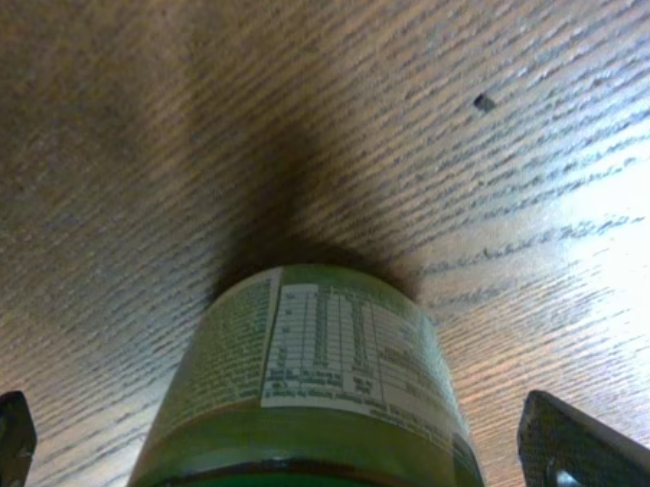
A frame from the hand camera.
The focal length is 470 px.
The spot at pixel (430, 98) is at a depth of 3.9 in.
The camera sees the spot at pixel (214, 458) at a depth of 2.6 in.
Looking through the camera, the spot at pixel (521, 190) is about 4.3 in away.
The spot at pixel (36, 235) lies at a distance from the spot at pixel (430, 98) of about 4.0 in.
Relative to the camera, the spot at pixel (513, 114) sits at a depth of 4.0 in.
Taking depth into account, the spot at pixel (521, 190) and the spot at pixel (513, 114) are 0.7 in apart.
The range from the camera to the spot at pixel (36, 235) is 4.6 in.
The estimated depth of the spot at pixel (647, 169) from the camera is 4.2 in.
